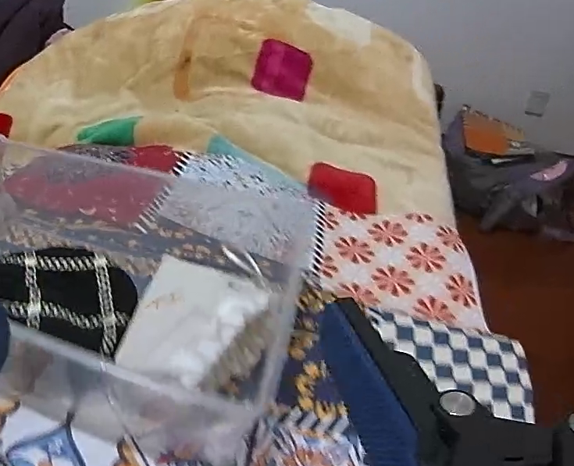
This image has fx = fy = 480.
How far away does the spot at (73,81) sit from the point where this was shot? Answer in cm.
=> about 69.7 cm
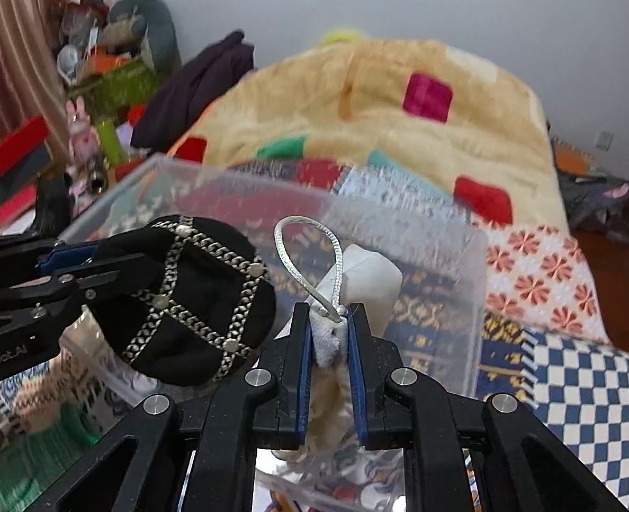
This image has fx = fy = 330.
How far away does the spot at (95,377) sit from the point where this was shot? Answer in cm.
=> about 18.8 cm
